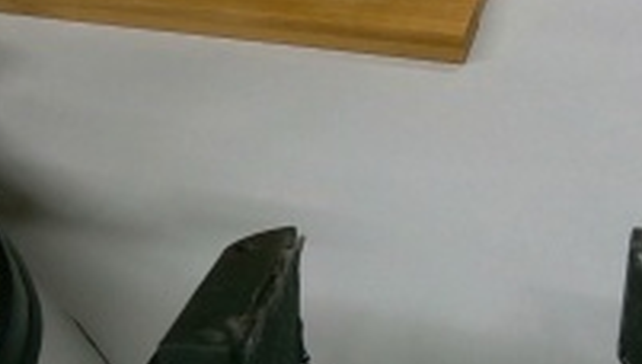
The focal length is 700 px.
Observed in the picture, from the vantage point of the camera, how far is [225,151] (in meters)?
0.182

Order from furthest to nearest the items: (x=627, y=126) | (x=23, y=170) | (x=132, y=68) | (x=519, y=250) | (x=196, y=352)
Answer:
(x=132, y=68) → (x=23, y=170) → (x=627, y=126) → (x=519, y=250) → (x=196, y=352)

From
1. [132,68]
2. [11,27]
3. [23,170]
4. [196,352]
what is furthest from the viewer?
[11,27]

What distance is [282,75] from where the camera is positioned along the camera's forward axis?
20.0 cm

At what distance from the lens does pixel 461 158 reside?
0.167 metres

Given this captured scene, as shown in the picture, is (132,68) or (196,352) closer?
(196,352)

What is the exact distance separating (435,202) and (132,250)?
70 mm

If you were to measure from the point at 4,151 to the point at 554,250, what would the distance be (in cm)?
14.5

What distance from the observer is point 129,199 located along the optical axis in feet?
0.575

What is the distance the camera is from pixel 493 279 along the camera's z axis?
141mm

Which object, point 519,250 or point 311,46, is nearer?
point 519,250

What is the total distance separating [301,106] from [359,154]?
25mm

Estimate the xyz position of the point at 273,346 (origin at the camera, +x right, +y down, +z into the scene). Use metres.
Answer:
(-0.006, 0.020, 0.083)

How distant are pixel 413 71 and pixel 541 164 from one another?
0.049 m

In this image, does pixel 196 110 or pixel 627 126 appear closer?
pixel 627 126

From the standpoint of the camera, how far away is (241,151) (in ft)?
0.594

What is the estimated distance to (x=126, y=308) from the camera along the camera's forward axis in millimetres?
152

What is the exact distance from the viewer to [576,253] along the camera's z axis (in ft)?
0.466

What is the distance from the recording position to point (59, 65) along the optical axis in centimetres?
22.1

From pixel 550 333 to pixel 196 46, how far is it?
0.138m

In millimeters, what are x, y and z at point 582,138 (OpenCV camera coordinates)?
(64, -11, 165)

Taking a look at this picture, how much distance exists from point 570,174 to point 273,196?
70 mm

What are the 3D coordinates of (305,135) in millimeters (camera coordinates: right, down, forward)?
(-3, -12, 182)
